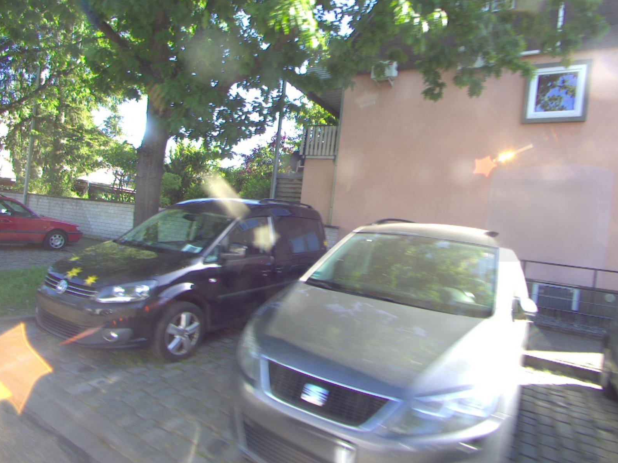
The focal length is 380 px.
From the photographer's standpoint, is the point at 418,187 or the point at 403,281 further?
the point at 418,187

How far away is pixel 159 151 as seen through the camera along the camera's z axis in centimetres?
790

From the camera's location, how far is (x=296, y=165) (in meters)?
13.9

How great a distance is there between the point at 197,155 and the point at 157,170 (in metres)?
22.8

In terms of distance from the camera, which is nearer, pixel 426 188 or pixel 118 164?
pixel 426 188

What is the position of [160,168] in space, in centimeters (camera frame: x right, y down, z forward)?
(-308, -127, 800)

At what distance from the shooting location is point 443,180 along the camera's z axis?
10.9 m

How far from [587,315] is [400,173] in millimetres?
5785

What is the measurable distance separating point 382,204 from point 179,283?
28.5 feet

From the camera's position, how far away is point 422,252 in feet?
10.8

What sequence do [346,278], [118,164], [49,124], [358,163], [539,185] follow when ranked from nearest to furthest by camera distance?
[346,278]
[539,185]
[358,163]
[118,164]
[49,124]

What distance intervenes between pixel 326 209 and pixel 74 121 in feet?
45.8

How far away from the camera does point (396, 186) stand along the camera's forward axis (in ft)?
38.0

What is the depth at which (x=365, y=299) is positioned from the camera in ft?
9.13

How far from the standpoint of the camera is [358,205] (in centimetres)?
1215

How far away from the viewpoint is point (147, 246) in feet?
16.7

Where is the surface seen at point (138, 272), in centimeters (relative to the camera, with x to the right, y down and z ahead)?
(-173, 40, 386)

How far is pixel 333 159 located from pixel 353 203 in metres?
1.75

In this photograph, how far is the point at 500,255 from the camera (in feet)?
10.2

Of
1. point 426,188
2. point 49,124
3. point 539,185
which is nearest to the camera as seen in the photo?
point 539,185

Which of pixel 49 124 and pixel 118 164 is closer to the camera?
pixel 118 164

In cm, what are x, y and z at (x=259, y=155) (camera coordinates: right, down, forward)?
(-312, -455, 2404)

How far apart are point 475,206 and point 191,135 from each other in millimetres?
7517
